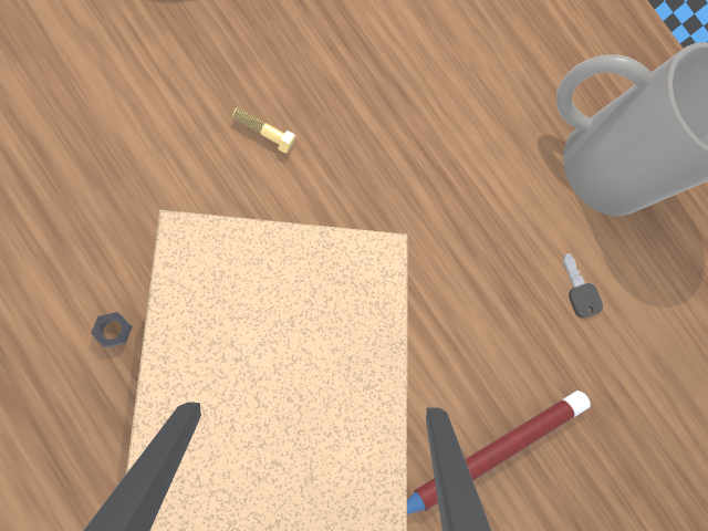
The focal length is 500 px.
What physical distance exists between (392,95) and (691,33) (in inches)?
21.93

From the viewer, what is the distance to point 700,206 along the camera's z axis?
37.7cm

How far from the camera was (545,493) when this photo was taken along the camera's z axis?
0.30 metres

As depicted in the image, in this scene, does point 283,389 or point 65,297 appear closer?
point 283,389

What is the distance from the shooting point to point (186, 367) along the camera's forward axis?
0.675 ft

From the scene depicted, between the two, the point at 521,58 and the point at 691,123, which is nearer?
the point at 691,123

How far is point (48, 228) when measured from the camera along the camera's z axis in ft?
0.88

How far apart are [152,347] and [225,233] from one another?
57 millimetres

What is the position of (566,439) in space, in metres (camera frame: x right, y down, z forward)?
(0.132, 0.108, 0.309)

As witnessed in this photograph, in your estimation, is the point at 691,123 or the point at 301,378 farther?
the point at 691,123

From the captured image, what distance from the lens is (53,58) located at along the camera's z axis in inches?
11.38

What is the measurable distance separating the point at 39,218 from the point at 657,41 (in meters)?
0.47

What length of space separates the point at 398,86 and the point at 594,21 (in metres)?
0.18

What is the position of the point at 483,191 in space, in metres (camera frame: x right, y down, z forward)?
(0.087, -0.049, 0.336)

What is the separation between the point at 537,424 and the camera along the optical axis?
295 mm

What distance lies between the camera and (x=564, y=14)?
389 mm

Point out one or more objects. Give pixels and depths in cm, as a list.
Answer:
- marker (507, 446): 28.7 cm
- box (278, 374): 21.4 cm
- mug (638, 132): 29.2 cm
- key (582, 291): 33.2 cm
- nut (102, 324): 25.8 cm
- bolt (266, 129): 29.9 cm

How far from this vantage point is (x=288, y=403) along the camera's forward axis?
0.21 m
